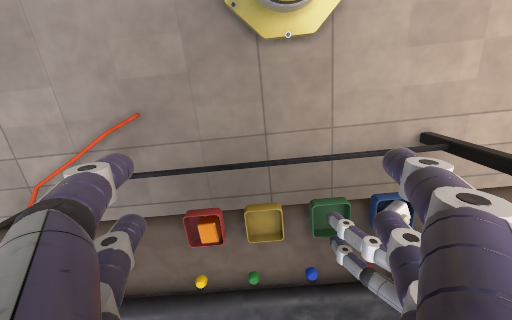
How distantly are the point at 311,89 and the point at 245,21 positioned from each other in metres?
0.45

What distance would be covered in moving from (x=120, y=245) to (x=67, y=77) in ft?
4.58

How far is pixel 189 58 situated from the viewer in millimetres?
1118

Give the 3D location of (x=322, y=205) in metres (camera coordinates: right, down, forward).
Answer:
(0.135, 0.093, 0.459)

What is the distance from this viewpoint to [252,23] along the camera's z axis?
102.7 centimetres

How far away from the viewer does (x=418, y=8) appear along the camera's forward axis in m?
1.04

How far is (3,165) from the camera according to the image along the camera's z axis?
130.9 cm

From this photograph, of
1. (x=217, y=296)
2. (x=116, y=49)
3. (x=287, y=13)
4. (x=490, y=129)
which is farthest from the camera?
(x=490, y=129)

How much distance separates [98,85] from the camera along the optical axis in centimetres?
116.3

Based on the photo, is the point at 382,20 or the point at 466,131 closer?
the point at 382,20

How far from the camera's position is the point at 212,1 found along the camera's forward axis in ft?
3.41

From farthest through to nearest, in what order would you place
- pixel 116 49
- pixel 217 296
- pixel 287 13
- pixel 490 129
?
pixel 490 129
pixel 116 49
pixel 287 13
pixel 217 296

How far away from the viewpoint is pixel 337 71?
1.13 meters

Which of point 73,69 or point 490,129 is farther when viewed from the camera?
point 490,129

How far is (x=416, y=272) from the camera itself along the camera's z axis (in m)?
0.14

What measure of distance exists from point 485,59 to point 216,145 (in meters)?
1.42

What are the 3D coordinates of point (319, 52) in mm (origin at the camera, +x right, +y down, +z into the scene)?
(311, -526, 1104)

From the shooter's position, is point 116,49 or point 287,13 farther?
point 116,49

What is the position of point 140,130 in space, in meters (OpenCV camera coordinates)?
(-0.632, -0.161, 1.236)

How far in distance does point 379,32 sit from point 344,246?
109.5 centimetres

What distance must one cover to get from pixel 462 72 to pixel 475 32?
0.582 feet

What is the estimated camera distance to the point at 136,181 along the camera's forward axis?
1334 millimetres

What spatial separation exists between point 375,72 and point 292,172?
66.5cm
